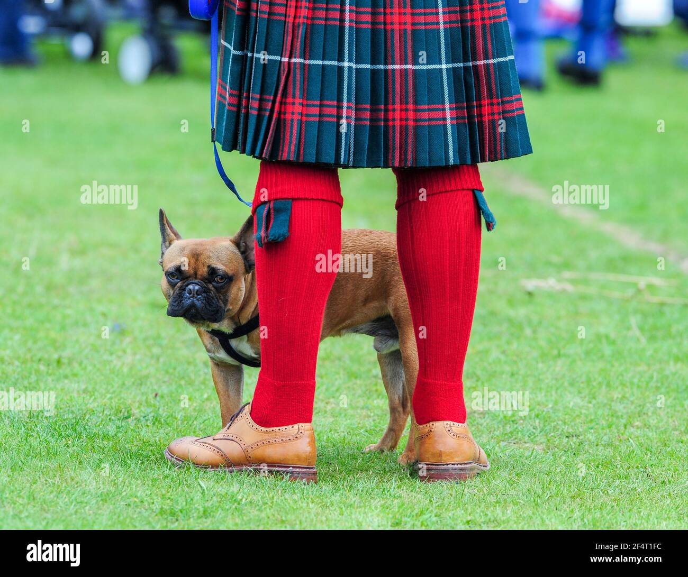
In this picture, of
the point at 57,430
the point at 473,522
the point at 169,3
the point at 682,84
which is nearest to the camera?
the point at 473,522

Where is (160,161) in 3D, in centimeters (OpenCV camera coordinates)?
(-171, -119, 898)

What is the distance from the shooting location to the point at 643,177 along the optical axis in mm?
9164

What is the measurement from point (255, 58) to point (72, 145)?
24.7ft

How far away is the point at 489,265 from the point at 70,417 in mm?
3445

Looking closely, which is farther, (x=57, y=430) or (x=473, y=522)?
(x=57, y=430)

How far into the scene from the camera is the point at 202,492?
234 cm

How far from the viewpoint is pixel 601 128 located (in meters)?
11.6

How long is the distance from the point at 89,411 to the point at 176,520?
1.17 metres

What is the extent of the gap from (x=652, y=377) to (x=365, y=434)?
1350mm

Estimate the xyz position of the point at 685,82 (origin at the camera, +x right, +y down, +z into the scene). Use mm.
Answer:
(5734, -3470, 16156)

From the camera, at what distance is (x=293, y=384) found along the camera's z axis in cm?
243

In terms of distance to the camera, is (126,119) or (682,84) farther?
(682,84)

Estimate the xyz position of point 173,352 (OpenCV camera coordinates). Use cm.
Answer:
(-73, 28, 413)

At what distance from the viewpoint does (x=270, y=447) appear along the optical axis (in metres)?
2.46

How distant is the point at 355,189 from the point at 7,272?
12.4 feet

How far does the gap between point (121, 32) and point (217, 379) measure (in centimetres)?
1661

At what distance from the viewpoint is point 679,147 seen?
34.6 feet

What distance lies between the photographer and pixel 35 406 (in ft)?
10.6

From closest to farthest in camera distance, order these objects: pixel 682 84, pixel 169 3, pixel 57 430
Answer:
pixel 57 430 < pixel 169 3 < pixel 682 84

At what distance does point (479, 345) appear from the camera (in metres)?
4.43

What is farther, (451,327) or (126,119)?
(126,119)

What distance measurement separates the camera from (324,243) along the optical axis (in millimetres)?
2389
